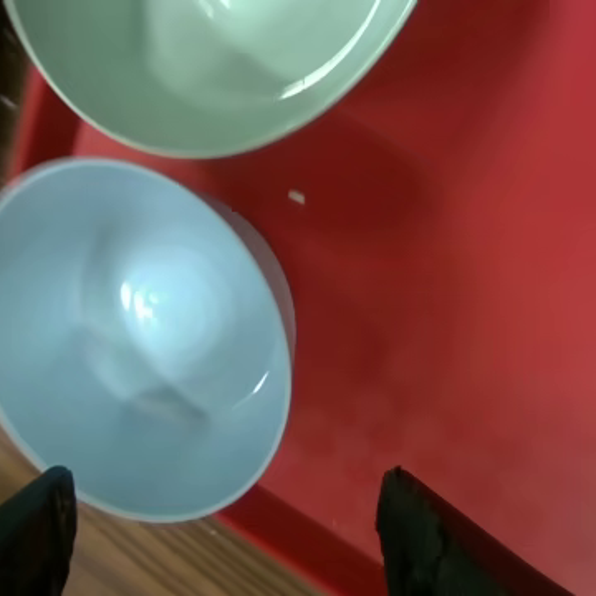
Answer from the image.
Estimate the distance from the camera to the blue bowl @ (124, 333). (in inches) Round it. Return JSON.
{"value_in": 9}
does the gripper's pointing line pass within 1in of the blue bowl @ (124, 333)
Return JSON.
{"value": false}
